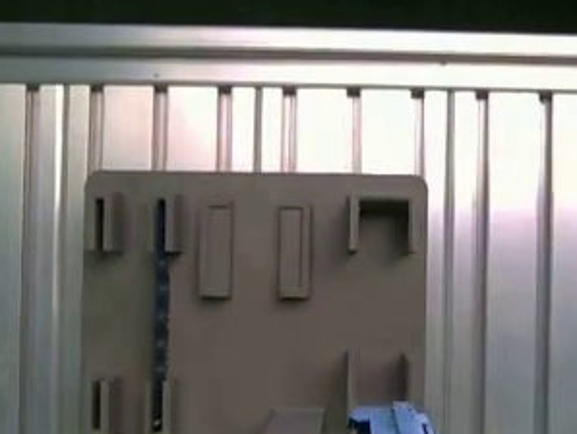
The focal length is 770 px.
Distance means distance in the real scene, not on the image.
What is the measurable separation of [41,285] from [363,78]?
0.235 metres

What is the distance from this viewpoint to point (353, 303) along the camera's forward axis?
456mm

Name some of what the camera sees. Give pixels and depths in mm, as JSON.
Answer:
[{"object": "grey fixture plate", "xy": [254, 349], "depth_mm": 458}]

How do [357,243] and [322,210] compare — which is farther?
[322,210]

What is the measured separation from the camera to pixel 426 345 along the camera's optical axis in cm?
46.2

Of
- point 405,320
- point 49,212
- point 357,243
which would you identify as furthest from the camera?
point 49,212

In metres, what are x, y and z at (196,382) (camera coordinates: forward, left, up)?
(0.460, 0.054, -0.099)

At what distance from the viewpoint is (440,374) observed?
0.460m

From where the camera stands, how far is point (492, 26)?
128.6 centimetres

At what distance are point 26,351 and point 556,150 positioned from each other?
1.146 ft

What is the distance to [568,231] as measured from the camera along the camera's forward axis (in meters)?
0.460

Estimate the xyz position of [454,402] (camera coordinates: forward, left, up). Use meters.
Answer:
(0.458, -0.102, -0.114)

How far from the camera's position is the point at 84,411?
0.447 meters

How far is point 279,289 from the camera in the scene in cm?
45.3

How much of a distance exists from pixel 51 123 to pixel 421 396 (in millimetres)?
281

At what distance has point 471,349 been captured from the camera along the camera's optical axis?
0.460 meters

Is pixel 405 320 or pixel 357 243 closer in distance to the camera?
pixel 357 243

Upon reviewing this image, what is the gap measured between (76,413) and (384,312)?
0.198 metres
